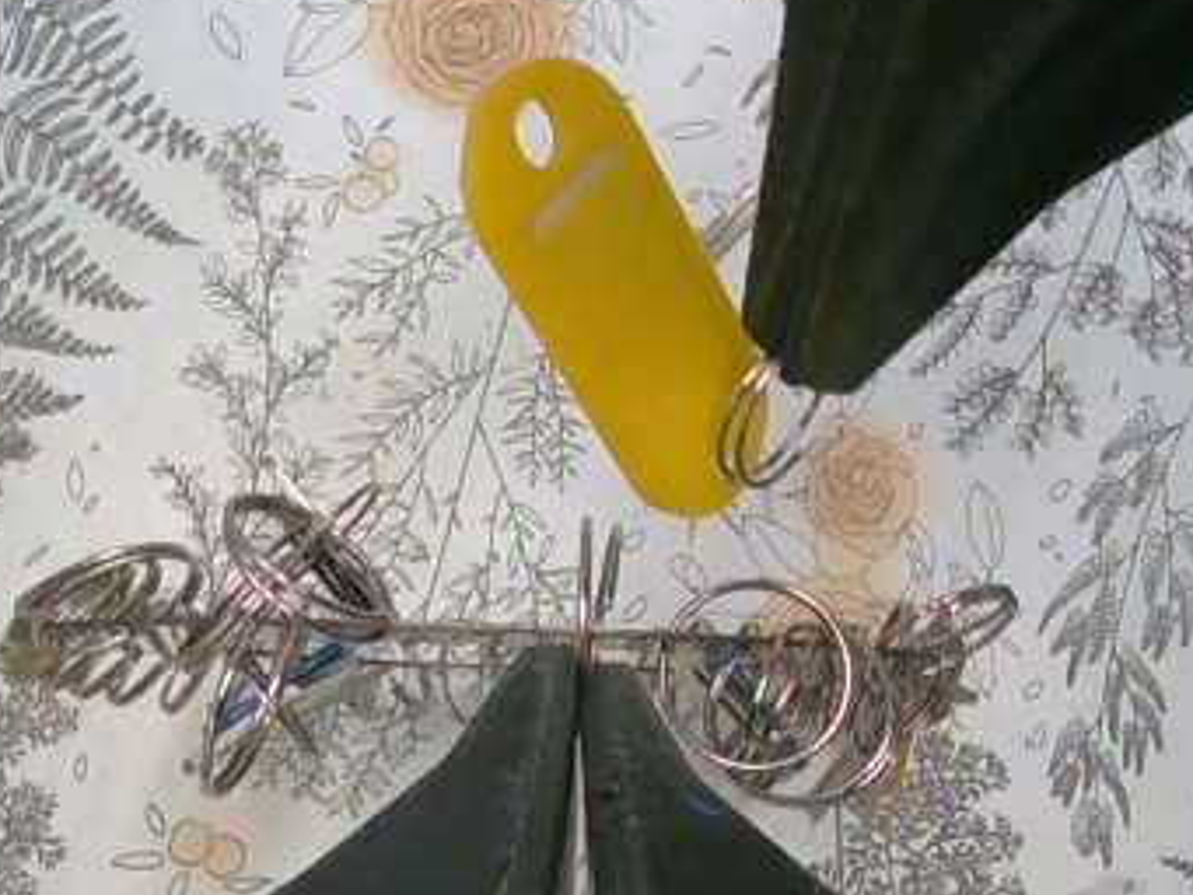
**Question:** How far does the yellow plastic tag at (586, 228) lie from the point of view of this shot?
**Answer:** The yellow plastic tag at (586, 228) sits about 12.7 centimetres away.

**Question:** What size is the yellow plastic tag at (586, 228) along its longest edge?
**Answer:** Around 4.6 centimetres, longest side.

